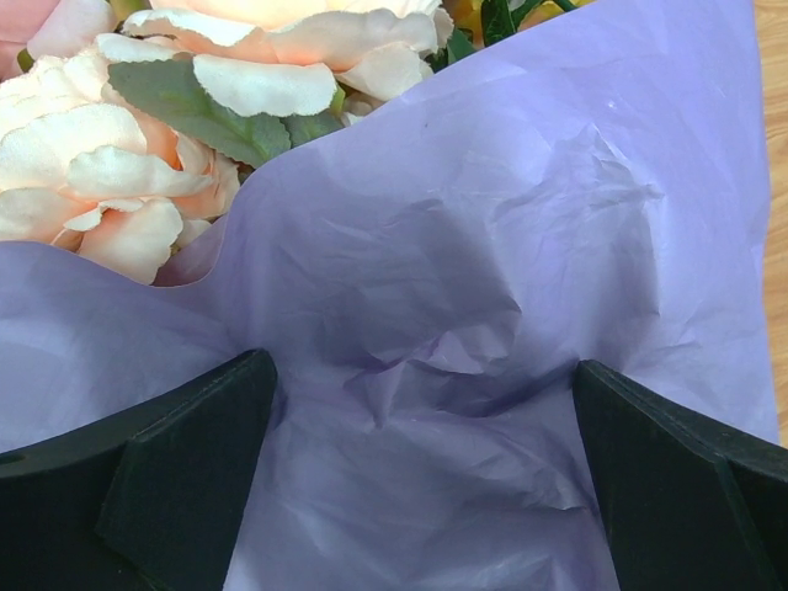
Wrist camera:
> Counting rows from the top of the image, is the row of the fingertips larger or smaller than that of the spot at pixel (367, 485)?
smaller
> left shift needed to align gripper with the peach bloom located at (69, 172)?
yes
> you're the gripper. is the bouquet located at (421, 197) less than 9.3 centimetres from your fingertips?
yes
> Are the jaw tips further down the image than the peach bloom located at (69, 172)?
yes
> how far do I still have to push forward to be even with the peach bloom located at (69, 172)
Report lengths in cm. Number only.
1.4
